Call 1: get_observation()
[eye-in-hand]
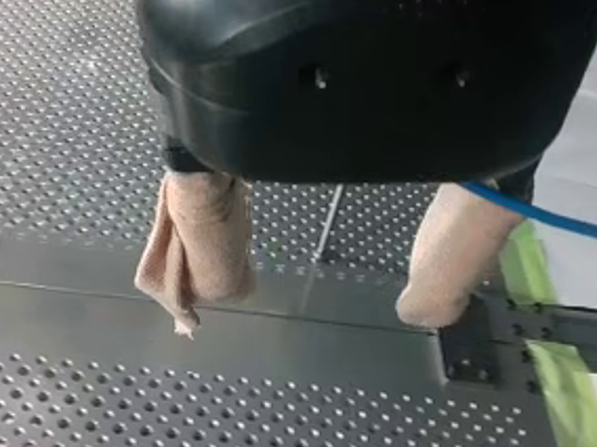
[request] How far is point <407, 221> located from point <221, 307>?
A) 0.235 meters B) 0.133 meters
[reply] A)
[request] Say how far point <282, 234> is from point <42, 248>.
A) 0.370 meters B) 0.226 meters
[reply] B)
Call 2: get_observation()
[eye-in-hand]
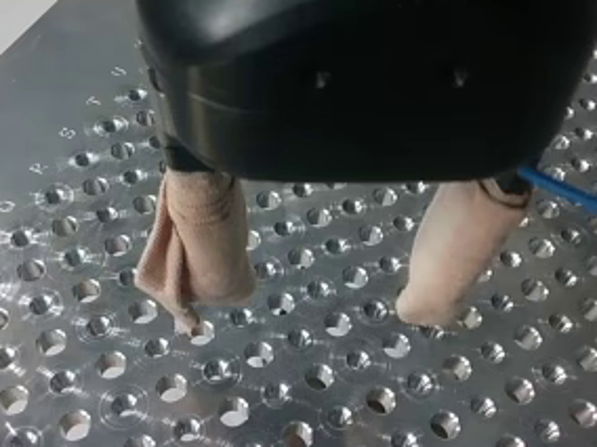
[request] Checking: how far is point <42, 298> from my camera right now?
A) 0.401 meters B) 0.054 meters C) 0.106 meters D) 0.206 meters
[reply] D)
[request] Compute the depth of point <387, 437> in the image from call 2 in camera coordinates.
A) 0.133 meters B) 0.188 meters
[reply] B)
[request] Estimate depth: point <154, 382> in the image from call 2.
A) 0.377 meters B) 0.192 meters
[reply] B)
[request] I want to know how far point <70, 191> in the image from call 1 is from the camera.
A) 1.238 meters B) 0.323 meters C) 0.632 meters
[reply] C)
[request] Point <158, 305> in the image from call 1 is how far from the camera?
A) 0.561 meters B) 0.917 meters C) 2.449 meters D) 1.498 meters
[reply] A)
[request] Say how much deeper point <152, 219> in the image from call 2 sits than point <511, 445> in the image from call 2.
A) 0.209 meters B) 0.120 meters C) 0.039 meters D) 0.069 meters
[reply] C)
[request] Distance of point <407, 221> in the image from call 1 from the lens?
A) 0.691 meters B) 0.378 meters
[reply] A)
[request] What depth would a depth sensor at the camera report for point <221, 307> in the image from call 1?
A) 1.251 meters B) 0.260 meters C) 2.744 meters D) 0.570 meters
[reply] D)
